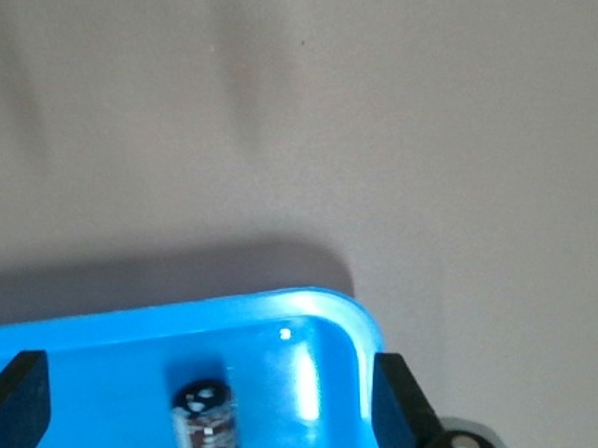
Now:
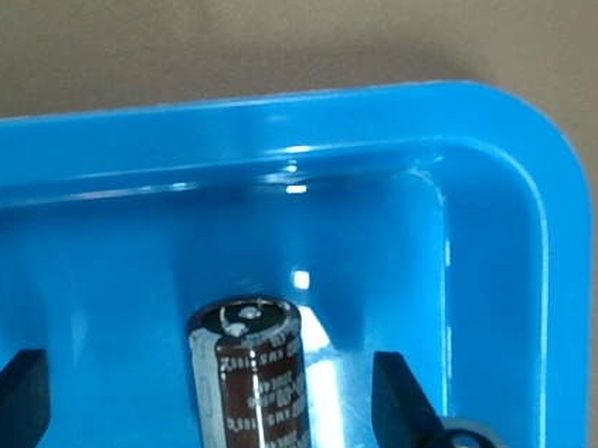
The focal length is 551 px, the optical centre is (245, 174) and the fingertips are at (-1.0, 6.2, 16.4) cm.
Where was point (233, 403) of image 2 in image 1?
[196, 447]
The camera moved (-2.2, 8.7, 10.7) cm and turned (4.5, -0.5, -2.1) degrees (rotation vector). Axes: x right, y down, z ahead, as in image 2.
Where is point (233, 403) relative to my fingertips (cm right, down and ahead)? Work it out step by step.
In image 1: (196, 447)
Lens distortion: small
Corrected for the turn = (196, 447) rotated by (-4.5, 0.5, 2.1) degrees = (188, 501)
Shift in y = 501 − 403 = 98 px
Pixels from centre = 501 − 174 = 327 px
Depth = (focal length × move down − pixels from centre × move ahead) / shift = (551 × 8.7 − 327 × 10.7) / 98 = (4793.7 − 3498.9) / 98 = 1294.8 / 98 = 13.2 cm
Right of the camera = (x − centre x) × depth / focal length = (233 − 245) × 13.2 / 551 = -0.3 cm
Down from the camera = (y − centre y) × depth / focal length = (403 − 174) × 13.2 / 551 = 5.5 cm
From the fingertips = (right, down, depth) − fingertips = (-0.3, 5.5, 13.2) − (-1.0, 6.2, 16.4) = (0.7, -0.7, -3.2) cm
Would the fingertips close on that exact spot? maybe
